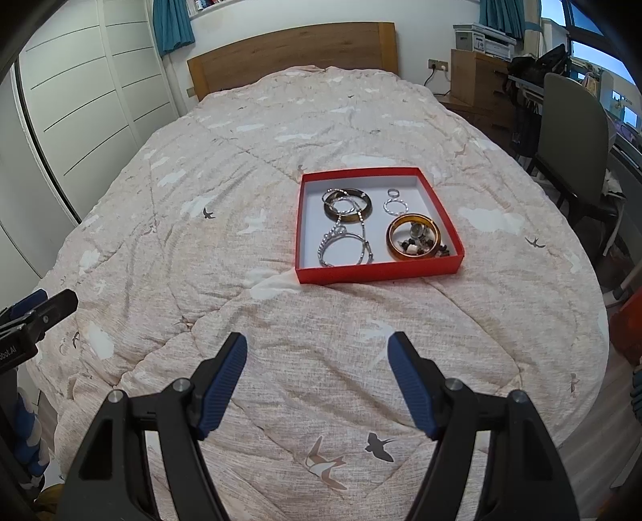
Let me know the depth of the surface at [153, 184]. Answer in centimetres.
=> It's 59.3 cm away.
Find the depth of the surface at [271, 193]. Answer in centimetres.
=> Looks like 43.1 cm.
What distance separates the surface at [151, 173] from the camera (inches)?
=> That's 26.4 in.
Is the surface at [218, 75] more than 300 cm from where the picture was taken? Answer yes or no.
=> No.
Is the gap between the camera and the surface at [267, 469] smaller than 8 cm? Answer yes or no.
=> No.
